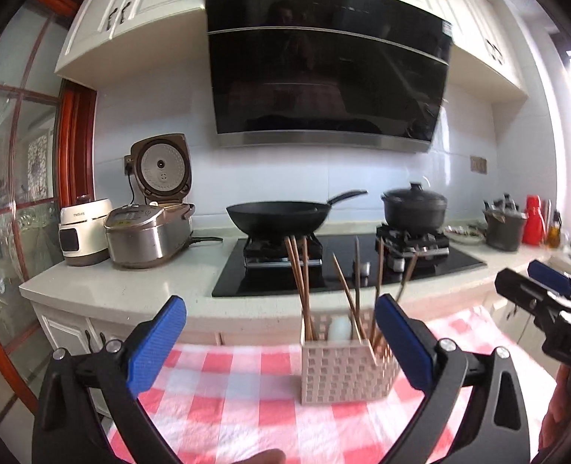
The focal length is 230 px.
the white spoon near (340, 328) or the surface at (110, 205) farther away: surface at (110, 205)
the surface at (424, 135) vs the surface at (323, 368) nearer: surface at (323, 368)
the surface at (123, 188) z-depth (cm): 89
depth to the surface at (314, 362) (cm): 26
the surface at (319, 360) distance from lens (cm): 25
